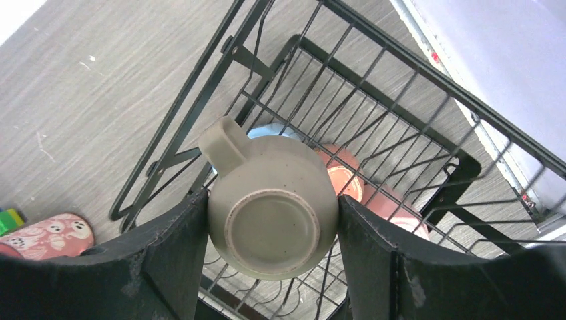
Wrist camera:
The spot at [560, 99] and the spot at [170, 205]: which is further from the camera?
spot at [170, 205]
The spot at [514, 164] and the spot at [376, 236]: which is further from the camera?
spot at [514, 164]
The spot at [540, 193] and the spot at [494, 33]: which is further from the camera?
spot at [540, 193]
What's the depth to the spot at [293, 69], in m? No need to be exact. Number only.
0.39
